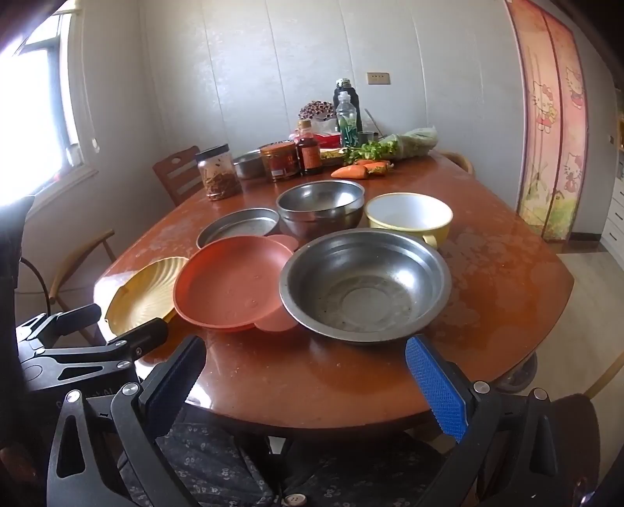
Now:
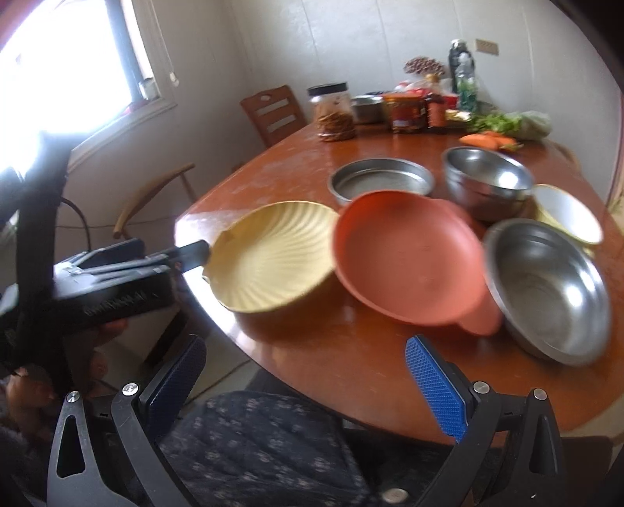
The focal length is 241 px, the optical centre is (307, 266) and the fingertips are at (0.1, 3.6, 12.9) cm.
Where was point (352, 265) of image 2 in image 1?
[193, 300]
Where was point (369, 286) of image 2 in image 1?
[207, 313]
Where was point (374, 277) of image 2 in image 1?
[212, 306]
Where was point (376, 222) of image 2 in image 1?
[219, 266]
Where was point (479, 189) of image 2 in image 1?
[306, 218]
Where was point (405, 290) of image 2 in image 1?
[232, 312]
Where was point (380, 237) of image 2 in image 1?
[221, 276]
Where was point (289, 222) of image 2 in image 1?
[166, 275]
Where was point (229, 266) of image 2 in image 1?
[124, 313]
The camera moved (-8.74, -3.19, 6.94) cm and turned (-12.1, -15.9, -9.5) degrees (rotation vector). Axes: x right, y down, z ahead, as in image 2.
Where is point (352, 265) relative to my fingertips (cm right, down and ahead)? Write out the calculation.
Match in image 1: (193, 300)
Lens distortion: too large to triangulate
Depth by eye ≈ 18.9 cm
Right of the camera = (x − centre x) × depth / focal length = (352 − 307) × 18.9 / 241 = 3.5 cm
Down from the camera = (y − centre y) × depth / focal length = (265 − 266) × 18.9 / 241 = -0.1 cm
From the fingertips = (right, down, depth) − fingertips = (3.5, -0.1, 18.9) − (0.1, 3.6, 12.9) = (3.4, -3.7, 6.0) cm
Is that point where the fingertips would close? no
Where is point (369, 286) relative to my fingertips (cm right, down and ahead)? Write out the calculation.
Match in image 1: (207, 313)
Lens distortion: too large to triangulate
Depth by eye ≈ 18.2 cm
Right of the camera = (x − centre x) × depth / focal length = (369 − 307) × 18.2 / 241 = 4.7 cm
Down from the camera = (y − centre y) × depth / focal length = (286 − 266) × 18.2 / 241 = 1.5 cm
From the fingertips = (right, down, depth) − fingertips = (4.7, 1.5, 18.2) − (0.1, 3.6, 12.9) = (4.6, -2.1, 5.3) cm
Is that point where the fingertips would close? no
